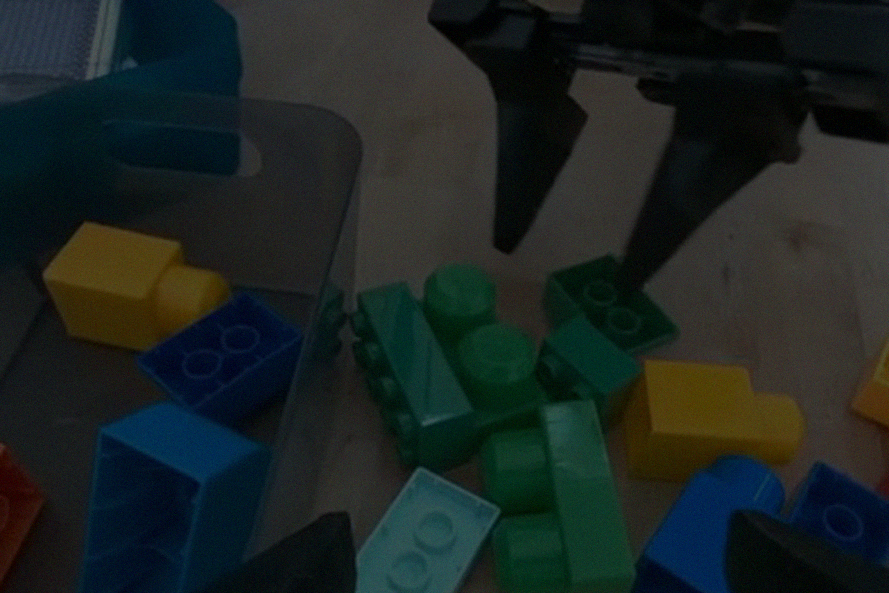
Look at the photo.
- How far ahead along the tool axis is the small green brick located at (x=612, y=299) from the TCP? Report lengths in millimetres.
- approx. 184 millimetres
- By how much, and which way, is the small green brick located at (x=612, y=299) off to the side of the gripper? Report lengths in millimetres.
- 44 millimetres to the right
